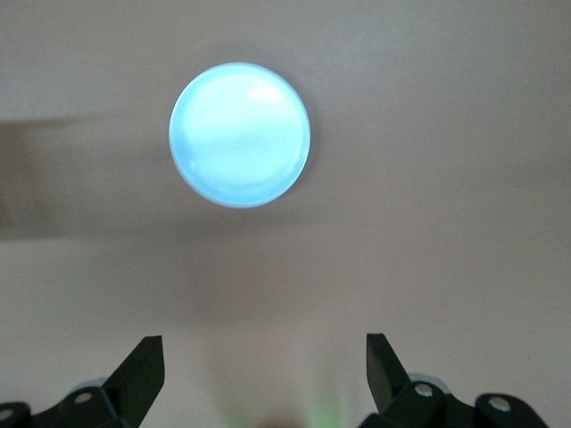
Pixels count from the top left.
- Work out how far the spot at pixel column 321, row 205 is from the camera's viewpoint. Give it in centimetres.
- 50.2 centimetres
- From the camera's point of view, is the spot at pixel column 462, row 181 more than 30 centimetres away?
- Yes
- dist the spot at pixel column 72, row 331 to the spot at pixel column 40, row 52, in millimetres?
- 428 millimetres
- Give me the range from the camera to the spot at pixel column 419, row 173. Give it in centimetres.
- 48.6 centimetres
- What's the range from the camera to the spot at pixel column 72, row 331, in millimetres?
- 573 millimetres
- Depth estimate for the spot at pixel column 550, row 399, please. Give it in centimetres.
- 61.5 centimetres
